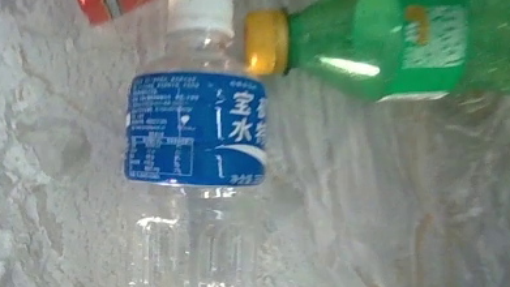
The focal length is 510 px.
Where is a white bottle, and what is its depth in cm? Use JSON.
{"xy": [196, 132], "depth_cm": 20.7}
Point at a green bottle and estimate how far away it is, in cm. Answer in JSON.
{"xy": [390, 35], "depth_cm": 21.8}
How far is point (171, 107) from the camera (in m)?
0.21
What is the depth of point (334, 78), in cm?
24.2
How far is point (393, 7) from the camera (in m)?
0.22
